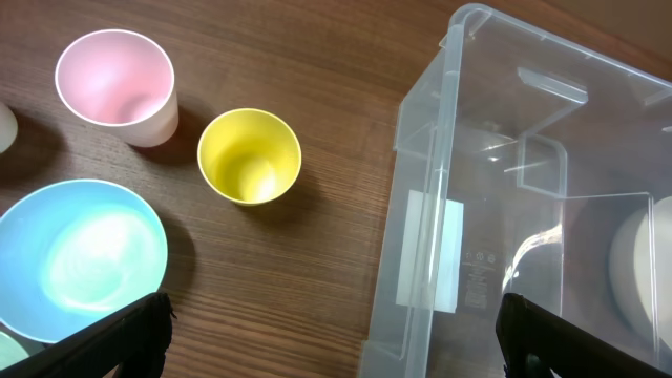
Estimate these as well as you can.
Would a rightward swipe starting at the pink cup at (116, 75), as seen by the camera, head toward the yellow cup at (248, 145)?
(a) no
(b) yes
b
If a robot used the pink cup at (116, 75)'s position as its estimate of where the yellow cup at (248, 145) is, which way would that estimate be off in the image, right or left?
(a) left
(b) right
a
